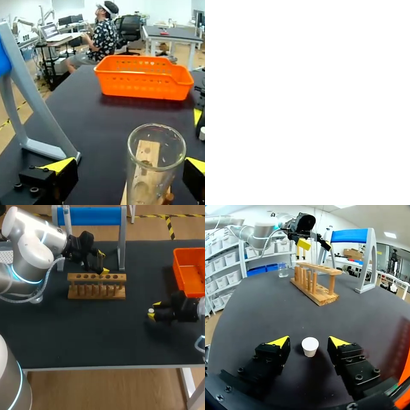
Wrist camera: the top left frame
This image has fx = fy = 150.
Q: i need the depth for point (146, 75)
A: Depth: 1.2 ft.
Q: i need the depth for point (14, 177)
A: Depth: 0.8 ft.
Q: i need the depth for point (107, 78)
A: Depth: 1.4 ft.
